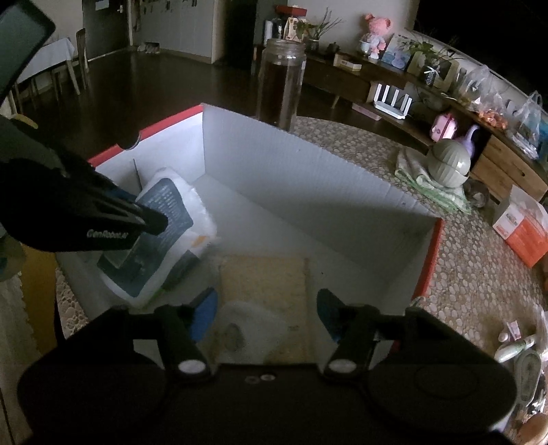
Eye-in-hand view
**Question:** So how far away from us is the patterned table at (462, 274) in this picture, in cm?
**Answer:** 27.9 cm

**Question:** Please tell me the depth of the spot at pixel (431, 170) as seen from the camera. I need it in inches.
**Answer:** 15.4 in

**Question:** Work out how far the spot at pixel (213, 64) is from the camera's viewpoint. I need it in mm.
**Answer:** 2433 mm

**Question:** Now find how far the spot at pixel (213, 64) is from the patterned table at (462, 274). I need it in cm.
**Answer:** 308.5 cm

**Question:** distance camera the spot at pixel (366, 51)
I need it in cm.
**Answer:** 139.7 cm

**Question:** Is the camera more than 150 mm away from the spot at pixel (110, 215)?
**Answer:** No

